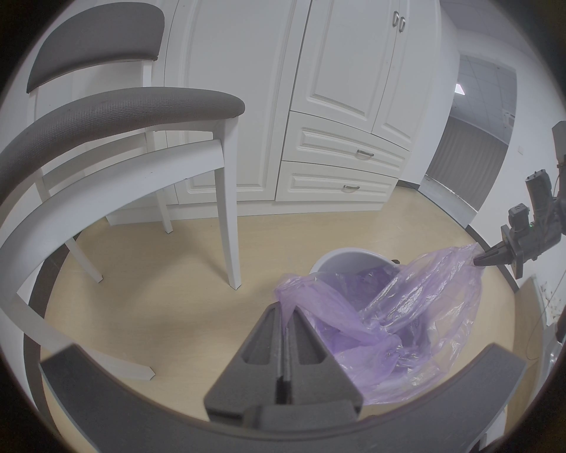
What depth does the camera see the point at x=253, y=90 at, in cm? 36.6
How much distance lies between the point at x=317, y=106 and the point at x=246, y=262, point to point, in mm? 598
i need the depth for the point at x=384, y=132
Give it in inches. 22.6
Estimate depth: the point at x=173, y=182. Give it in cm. 14.1
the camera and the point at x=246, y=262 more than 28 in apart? No.
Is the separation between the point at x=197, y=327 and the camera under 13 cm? No.
